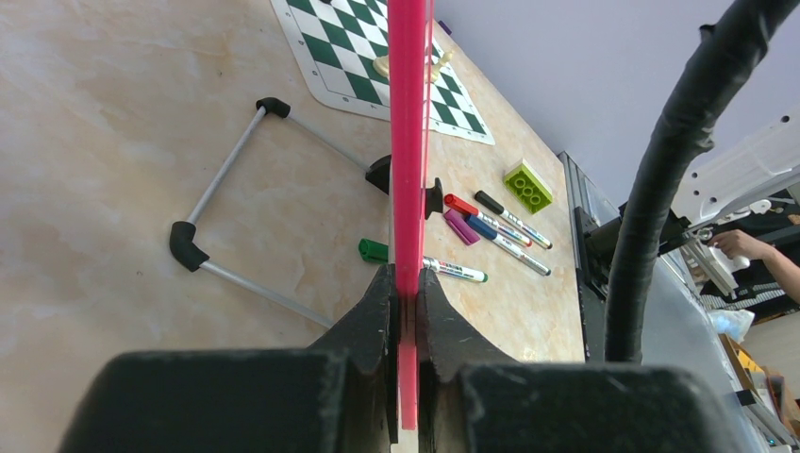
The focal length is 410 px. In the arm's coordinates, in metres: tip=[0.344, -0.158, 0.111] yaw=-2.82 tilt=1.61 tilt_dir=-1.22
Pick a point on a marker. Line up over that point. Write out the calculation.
Marker: at (481, 197)
Spot straight below the gripper: (285, 370)
Error right in the picture ≈ 0.184 m
Error up in the picture ≈ 0.249 m
Picture right, in the arm's axes = (cos(yaw), sin(yaw)) = (cos(-2.82), sin(-2.82)) = (-0.949, -0.316)
Picture up, in the arm's axes = (-sin(yaw), cos(yaw)) = (0.316, -0.949)
Move = error right × picture right + error up × picture up = 0.184 × (-0.949, -0.316) + 0.249 × (0.316, -0.949) = (-0.096, -0.294) m
Goal = tip + move = (0.344, -0.158) + (-0.096, -0.294) = (0.248, -0.452) m
Length of the move = √((-0.096)² + (-0.294)²) = 0.309 m
Lined up before moving (within 0.02 m)? 0.309 ≥ 0.02, so no
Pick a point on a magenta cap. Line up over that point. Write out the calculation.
Magenta cap: at (454, 219)
Spot straight below the gripper: (285, 370)
Error right in the picture ≈ 0.136 m
Error up in the picture ≈ 0.187 m
Picture right, in the arm's axes = (cos(yaw), sin(yaw)) = (cos(-2.82), sin(-2.82)) = (-0.949, -0.316)
Picture up, in the arm's axes = (-sin(yaw), cos(yaw)) = (0.316, -0.949)
Move = error right × picture right + error up × picture up = 0.136 × (-0.949, -0.316) + 0.187 × (0.316, -0.949) = (-0.070, -0.220) m
Goal = tip + move = (0.344, -0.158) + (-0.070, -0.220) = (0.274, -0.378) m
Length of the move = √((-0.070)² + (-0.220)²) = 0.231 m
Lined up before moving (within 0.02 m)? 0.231 ≥ 0.02, so no
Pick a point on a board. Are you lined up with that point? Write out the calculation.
Board: at (334, 32)
Spot straight below the gripper: (285, 370)
Error right in the picture ≈ -0.028 m (measured parallel to the ground, though from here the point appears right of the landing spot)
Error up in the picture ≈ 0.362 m
Picture right, in the arm's axes = (cos(yaw), sin(yaw)) = (cos(-2.82), sin(-2.82)) = (-0.949, -0.316)
Picture up, in the arm's axes = (-sin(yaw), cos(yaw)) = (0.316, -0.949)
Move = error right × picture right + error up × picture up = -0.028 × (-0.949, -0.316) + 0.362 × (0.316, -0.949) = (0.141, -0.335) m
Goal = tip + move = (0.344, -0.158) + (0.141, -0.335) = (0.485, -0.493) m
Length of the move = √(0.141² + (-0.335)²) = 0.363 m
Lined up (within 0.02 m)? 0.363 ≥ 0.02, so no
